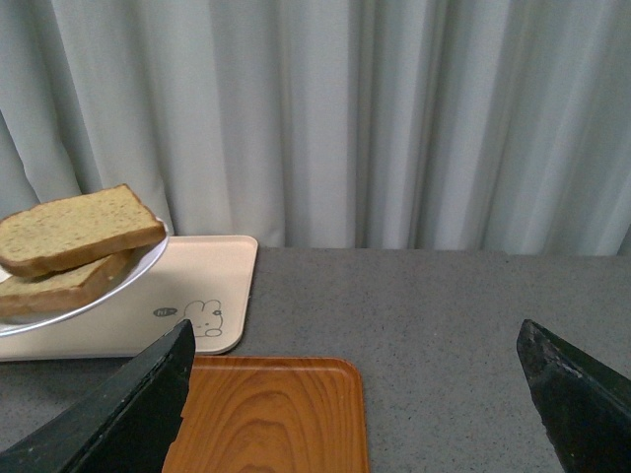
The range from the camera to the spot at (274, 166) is 0.62 m.
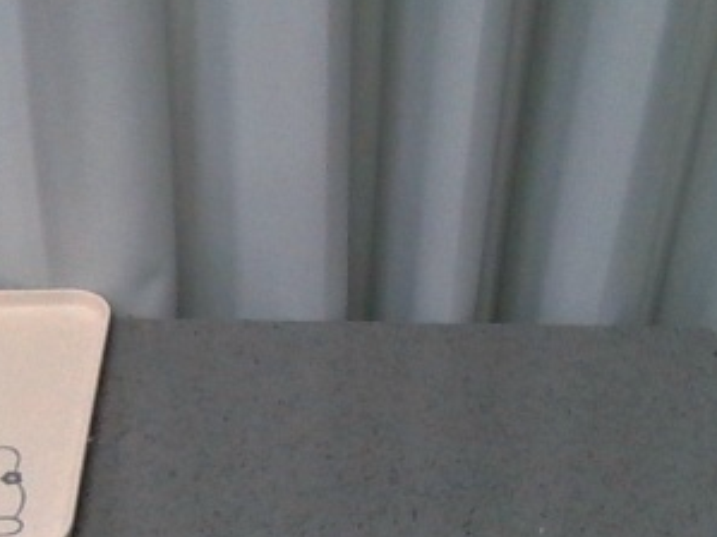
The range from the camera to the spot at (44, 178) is 0.62 m.
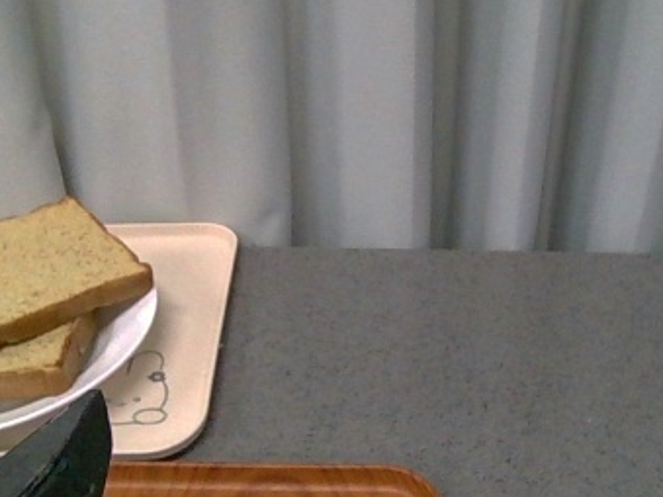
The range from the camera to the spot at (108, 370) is 0.50 m.
